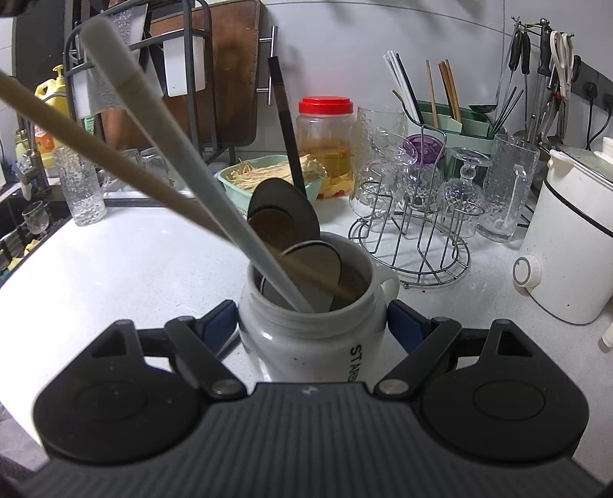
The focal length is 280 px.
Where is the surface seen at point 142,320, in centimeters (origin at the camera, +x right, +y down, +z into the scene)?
(-18.1, 9.1, 25.7)

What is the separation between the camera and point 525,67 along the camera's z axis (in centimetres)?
33.2

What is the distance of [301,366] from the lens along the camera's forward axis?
106 mm

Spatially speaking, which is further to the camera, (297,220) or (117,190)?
(117,190)

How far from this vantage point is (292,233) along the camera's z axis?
12.4cm

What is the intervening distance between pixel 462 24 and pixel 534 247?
0.42 metres

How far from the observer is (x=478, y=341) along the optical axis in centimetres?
7.7

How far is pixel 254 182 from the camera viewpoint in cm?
41.4

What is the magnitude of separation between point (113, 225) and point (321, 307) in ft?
1.52

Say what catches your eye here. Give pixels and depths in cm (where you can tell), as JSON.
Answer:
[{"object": "white speckled countertop", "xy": [126, 268], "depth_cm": 32.6}, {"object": "long white-handled spoon", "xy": [184, 160]}, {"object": "dark-handled spoon", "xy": [290, 141]}]

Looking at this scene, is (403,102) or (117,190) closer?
(403,102)

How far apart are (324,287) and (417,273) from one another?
0.23 m

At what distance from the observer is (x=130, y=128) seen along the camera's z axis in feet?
1.58

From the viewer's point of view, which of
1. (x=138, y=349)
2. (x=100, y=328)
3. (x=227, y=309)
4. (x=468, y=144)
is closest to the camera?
(x=138, y=349)

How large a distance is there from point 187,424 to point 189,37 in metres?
0.44

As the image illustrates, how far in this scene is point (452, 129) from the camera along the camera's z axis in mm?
400

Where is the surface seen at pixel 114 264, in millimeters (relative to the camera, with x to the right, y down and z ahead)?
(-277, 40, 331)

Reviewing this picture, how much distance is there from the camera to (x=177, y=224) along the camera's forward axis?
0.42 m
